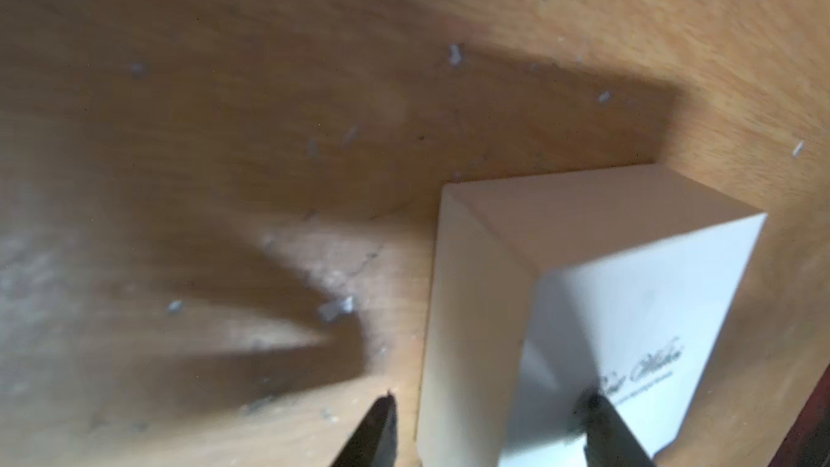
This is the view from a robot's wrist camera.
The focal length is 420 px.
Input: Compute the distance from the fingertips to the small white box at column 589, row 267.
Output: 4.5 cm
